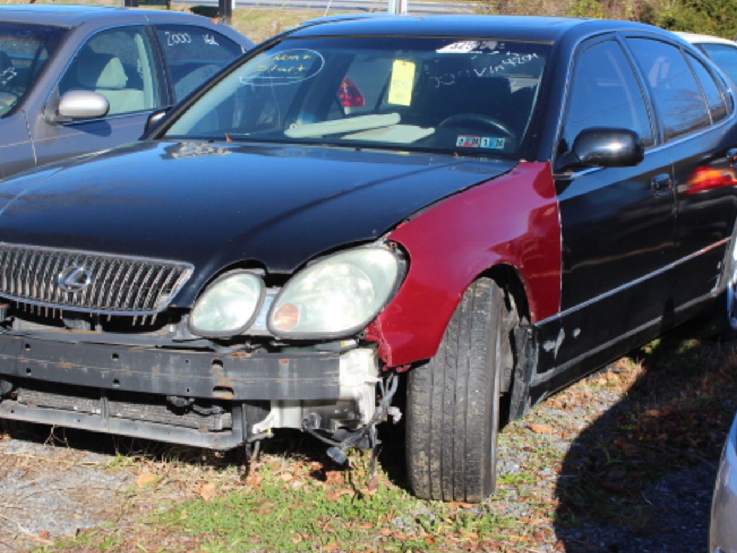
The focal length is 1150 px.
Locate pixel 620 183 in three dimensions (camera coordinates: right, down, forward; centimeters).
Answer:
(100, -37, 458)

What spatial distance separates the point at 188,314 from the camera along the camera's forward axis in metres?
3.43

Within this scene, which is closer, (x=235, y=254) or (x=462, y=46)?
(x=235, y=254)

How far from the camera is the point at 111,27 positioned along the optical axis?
6629 millimetres

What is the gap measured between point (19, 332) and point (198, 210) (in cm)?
69

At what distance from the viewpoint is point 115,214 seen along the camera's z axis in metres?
3.69

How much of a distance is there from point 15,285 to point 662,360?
3.37 m

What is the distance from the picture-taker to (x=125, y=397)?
143 inches

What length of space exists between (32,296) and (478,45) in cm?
210

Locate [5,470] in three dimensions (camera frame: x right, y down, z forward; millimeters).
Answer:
(-1304, 696, 4112)

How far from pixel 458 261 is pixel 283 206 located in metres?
0.57

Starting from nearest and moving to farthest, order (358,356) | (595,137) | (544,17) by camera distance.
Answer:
(358,356), (595,137), (544,17)

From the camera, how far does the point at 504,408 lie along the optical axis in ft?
14.8

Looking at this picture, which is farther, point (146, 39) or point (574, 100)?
point (146, 39)

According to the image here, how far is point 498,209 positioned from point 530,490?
1.02 metres

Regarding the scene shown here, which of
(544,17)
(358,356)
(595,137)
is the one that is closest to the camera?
(358,356)

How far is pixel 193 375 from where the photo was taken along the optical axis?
3.34 metres

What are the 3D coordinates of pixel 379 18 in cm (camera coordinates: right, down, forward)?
(5, -118, 525)

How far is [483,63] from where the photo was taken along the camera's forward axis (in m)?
4.61

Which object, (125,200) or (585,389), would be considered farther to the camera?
(585,389)

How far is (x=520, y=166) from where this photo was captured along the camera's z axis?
4121mm

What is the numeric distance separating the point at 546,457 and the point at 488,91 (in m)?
1.43

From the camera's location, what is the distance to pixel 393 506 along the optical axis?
152 inches
